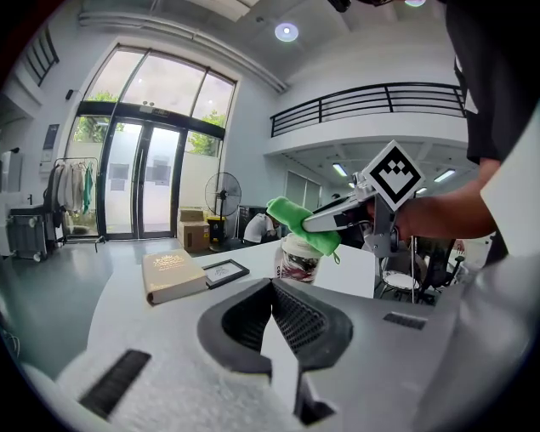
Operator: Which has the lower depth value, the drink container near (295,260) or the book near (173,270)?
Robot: the drink container
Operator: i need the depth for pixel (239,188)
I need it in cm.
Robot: 235 centimeters
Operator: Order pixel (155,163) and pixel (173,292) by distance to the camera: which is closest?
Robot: pixel (173,292)
